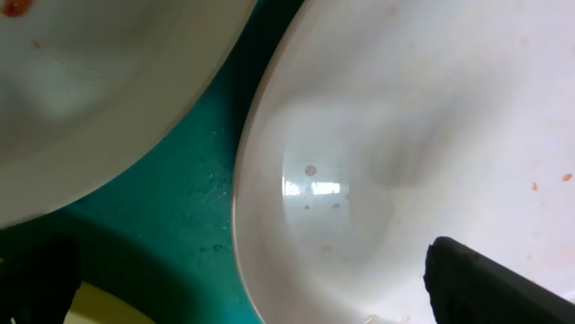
### Looking at this frame, should the TCP go left to align with the white plate seen at (424, 131)?
a. Yes
b. No
b. No

### The white plate seen at (424, 131): still ahead of the fingertips after they advance 0.011 m in the direction they face?
a. Yes
b. No
a. Yes

